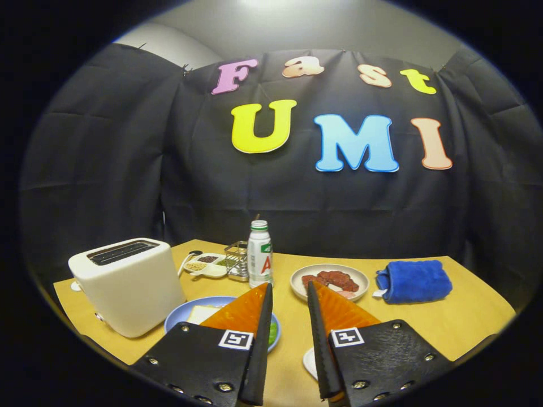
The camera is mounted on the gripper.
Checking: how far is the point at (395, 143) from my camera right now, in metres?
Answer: 0.583 m.
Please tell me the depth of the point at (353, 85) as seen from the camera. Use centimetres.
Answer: 62.5 cm.
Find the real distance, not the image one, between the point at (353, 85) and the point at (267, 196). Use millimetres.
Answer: 746 mm.
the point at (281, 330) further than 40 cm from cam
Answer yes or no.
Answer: No.
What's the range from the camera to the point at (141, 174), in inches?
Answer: 31.6 in.
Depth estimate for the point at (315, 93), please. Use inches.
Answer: 27.4 in.
